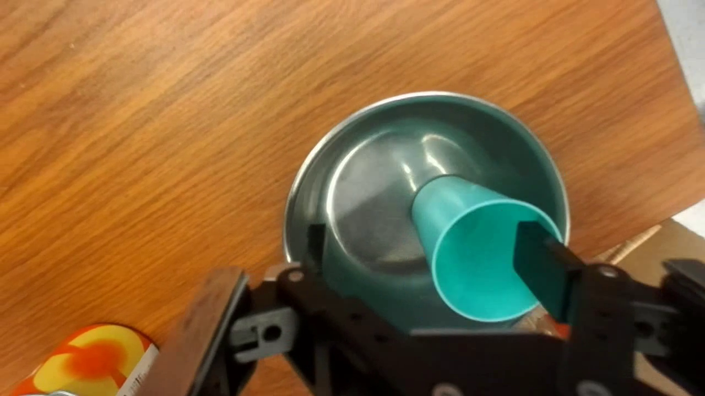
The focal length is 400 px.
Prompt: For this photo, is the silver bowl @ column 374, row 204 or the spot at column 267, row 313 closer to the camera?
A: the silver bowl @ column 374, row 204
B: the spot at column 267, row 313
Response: B

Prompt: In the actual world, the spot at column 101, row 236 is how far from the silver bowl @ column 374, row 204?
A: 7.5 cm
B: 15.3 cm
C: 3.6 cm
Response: B

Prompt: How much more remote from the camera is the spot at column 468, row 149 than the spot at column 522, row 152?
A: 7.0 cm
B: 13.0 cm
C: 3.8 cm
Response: C

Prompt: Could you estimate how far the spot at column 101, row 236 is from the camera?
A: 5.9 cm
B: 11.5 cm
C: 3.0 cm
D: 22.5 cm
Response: D

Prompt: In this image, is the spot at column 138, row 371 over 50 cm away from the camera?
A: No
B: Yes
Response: A

